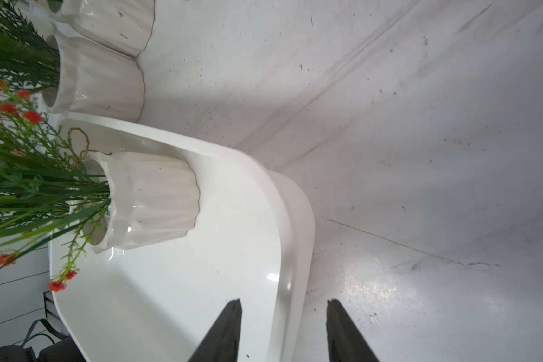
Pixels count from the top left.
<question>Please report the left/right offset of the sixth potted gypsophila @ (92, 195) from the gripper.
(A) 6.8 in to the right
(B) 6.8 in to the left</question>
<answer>B</answer>
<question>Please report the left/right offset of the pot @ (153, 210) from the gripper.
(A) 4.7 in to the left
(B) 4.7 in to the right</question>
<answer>A</answer>
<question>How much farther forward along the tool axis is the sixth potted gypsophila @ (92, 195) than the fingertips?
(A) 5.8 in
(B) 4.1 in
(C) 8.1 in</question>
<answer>B</answer>
